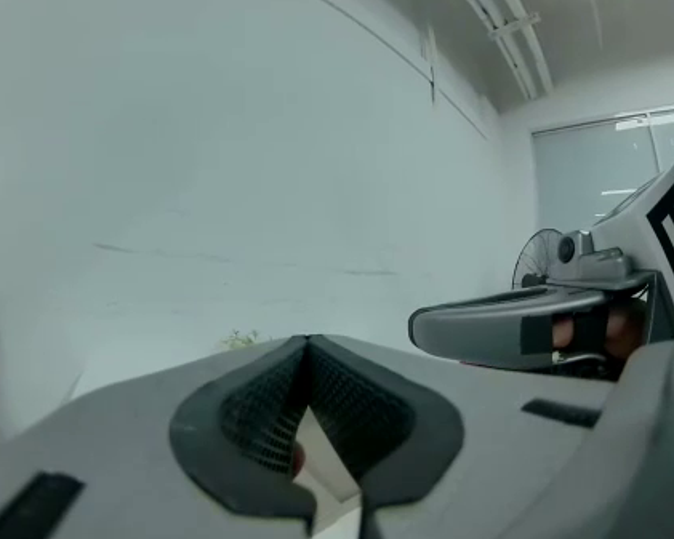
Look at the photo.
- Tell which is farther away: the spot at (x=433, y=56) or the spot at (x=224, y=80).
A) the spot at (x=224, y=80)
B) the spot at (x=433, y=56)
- B
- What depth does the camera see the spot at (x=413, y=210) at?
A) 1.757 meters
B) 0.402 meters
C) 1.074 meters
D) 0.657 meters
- C
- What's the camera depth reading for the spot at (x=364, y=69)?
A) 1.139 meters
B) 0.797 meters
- B
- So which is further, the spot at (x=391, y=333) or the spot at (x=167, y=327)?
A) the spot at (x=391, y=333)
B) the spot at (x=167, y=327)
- A
